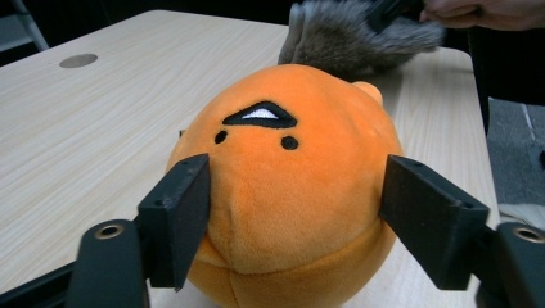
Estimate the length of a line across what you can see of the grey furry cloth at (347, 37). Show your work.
Physical span ≈ 12.1 cm
Endpoints: (290, 24), (416, 54)
Apparent span = √((416 − 290)² + (54 − 24)²) = 130 px
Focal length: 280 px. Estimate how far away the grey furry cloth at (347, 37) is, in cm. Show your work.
Distance = focal length × physical span / apparent span = 280 × 12.1 / 130 = 26.1 cm
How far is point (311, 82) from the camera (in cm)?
10.9
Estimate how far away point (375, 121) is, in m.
0.115
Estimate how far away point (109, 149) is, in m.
0.255
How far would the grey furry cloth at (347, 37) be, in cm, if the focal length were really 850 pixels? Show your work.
Distance = focal length × physical span / apparent span = 850 × 12.1 / 130 = 79.1 cm
